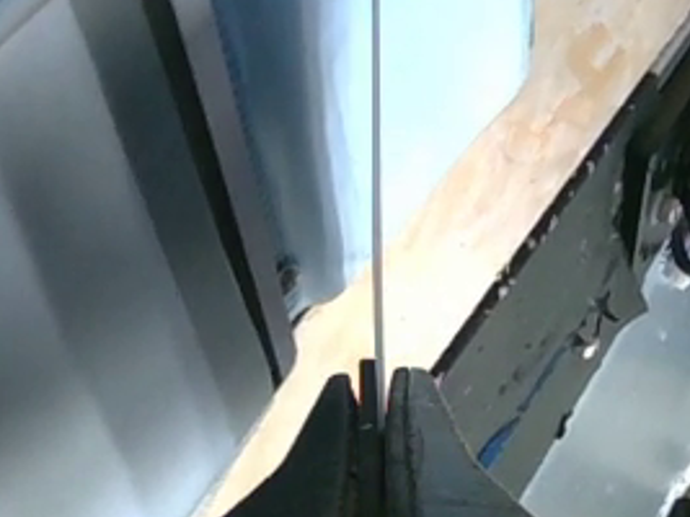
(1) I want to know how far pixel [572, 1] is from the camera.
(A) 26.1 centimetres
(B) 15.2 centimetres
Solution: (A) 26.1 centimetres
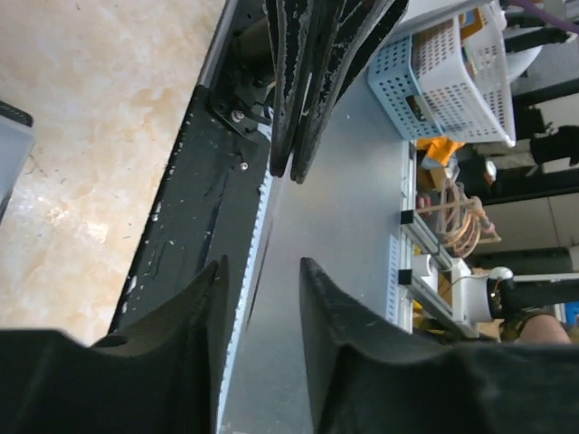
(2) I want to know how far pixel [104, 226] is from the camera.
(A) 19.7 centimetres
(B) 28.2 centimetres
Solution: (B) 28.2 centimetres
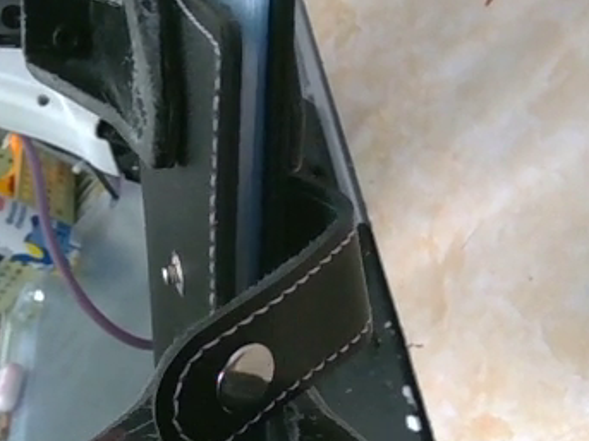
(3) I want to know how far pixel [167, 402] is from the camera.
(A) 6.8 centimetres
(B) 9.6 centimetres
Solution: (B) 9.6 centimetres
